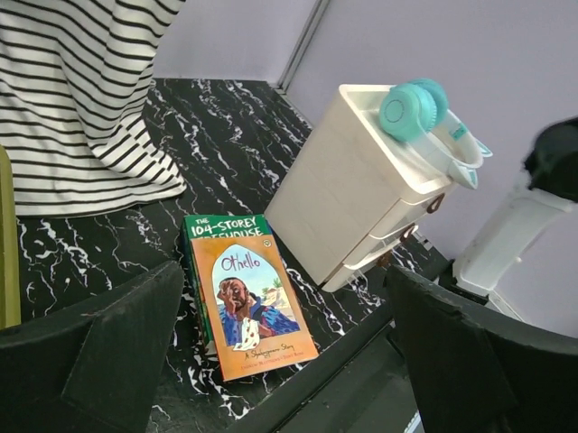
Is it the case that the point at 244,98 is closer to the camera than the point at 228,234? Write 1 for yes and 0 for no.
0
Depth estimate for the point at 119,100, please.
46.3cm
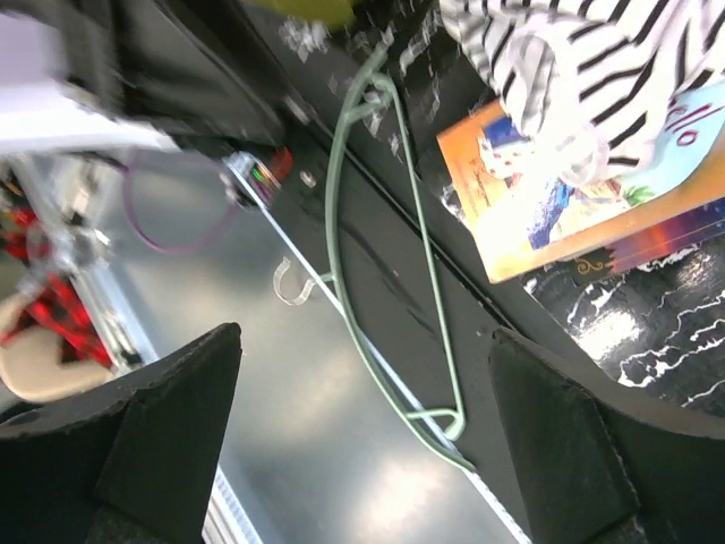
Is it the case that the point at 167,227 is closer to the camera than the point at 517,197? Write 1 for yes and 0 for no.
0
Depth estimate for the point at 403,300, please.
45.5cm
